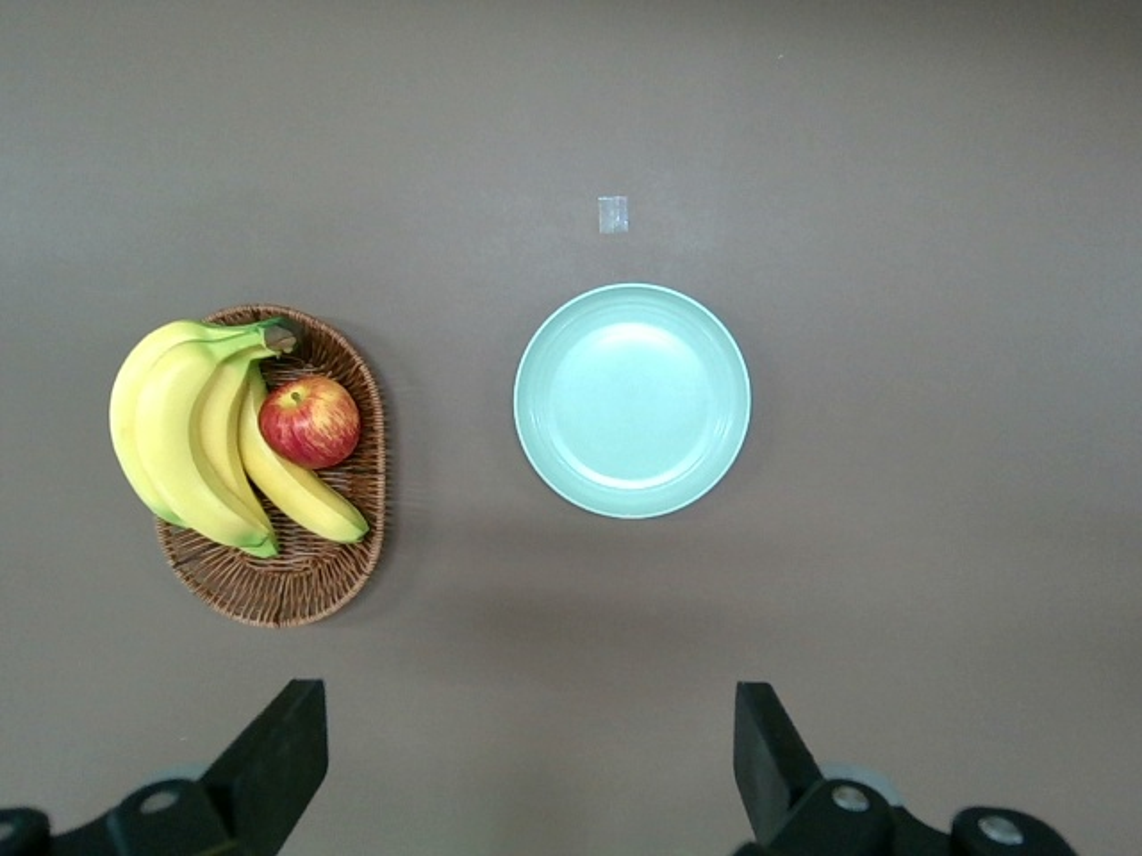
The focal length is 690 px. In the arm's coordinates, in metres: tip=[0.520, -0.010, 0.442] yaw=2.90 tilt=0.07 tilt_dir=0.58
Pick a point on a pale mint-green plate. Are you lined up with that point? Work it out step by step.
Pale mint-green plate: at (634, 402)
Spot straight below the gripper: (588, 437)
Error right in the image ≈ 0.040 m
Error up in the image ≈ 0.029 m
Image right, in the arm's axes = (cos(yaw), sin(yaw)) = (cos(2.90), sin(2.90)) = (-0.971, 0.239)
Image up, in the arm's axes = (-sin(yaw), cos(yaw)) = (-0.239, -0.971)
Move = error right × image right + error up × image up = 0.040 × (-0.971, 0.239) + 0.029 × (-0.239, -0.971) = (-0.046, -0.019) m
New position = tip + move = (0.520, -0.010) + (-0.046, -0.019) = (0.474, -0.029) m
Distance to move = √((-0.046)² + (-0.019)²) = 0.050 m
Lined up (within 0.02 m)? 0.050 ≥ 0.02, so no
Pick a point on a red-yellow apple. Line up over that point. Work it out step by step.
Red-yellow apple: at (307, 423)
Spot straight below the gripper: (588, 437)
Error right in the image ≈ -0.222 m
Error up in the image ≈ 0.023 m
Image right, in the arm's axes = (cos(yaw), sin(yaw)) = (cos(2.90), sin(2.90)) = (-0.971, 0.239)
Image up, in the arm's axes = (-sin(yaw), cos(yaw)) = (-0.239, -0.971)
Move = error right × image right + error up × image up = -0.222 × (-0.971, 0.239) + 0.023 × (-0.239, -0.971) = (0.210, -0.075) m
New position = tip + move = (0.520, -0.010) + (0.210, -0.075) = (0.730, -0.085) m
Distance to move = √(0.210² + (-0.075)²) = 0.223 m
Lined up before the move (within 0.02 m)? 0.223 ≥ 0.02, so no
